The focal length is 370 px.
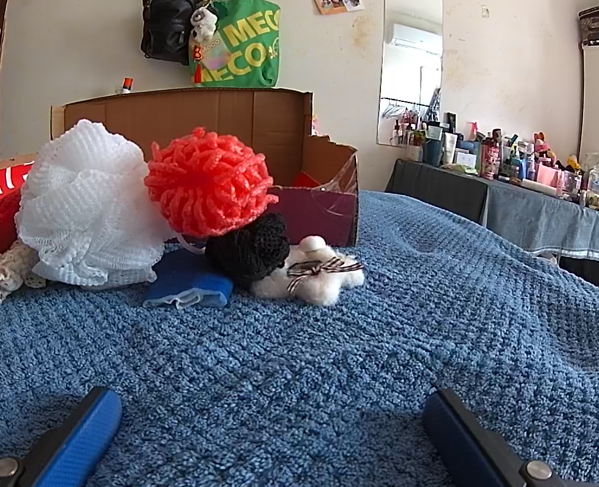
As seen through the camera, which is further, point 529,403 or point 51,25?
point 51,25

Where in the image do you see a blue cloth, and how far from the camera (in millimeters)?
(186,287), 164 millimeters

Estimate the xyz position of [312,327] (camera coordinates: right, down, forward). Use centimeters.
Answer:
(0.6, 3.6, 15.5)

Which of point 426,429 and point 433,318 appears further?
point 433,318

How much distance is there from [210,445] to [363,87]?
156.1 cm

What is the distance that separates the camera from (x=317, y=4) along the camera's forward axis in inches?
51.08

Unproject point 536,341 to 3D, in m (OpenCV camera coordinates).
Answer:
(0.121, 0.045, 0.150)

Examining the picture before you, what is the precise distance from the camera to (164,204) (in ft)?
0.509

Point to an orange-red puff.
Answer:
(210, 180)

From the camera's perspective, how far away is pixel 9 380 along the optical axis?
9.3cm

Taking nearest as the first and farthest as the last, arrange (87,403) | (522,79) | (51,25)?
(87,403) < (51,25) < (522,79)

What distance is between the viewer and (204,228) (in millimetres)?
156

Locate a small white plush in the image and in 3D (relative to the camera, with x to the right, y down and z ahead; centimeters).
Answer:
[314,278], at (0.7, 1.7, 18.1)

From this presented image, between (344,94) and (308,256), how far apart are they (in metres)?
1.390

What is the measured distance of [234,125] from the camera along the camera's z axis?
47.1 centimetres

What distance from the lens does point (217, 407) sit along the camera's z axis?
3.95 inches

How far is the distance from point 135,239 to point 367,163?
1.471 metres

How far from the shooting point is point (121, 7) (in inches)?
45.85

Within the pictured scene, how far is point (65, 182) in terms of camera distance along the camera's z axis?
0.145m

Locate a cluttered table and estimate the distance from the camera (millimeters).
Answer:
[539,186], 1205 millimeters

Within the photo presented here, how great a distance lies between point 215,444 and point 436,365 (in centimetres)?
8.8
